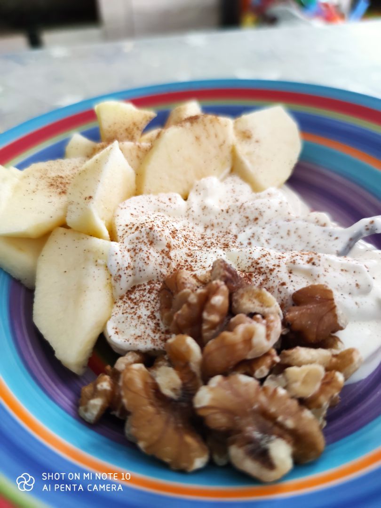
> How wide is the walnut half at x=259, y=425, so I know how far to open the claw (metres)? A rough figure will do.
Roughly 0.02 m.
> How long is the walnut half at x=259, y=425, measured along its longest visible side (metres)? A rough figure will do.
around 0.04 m
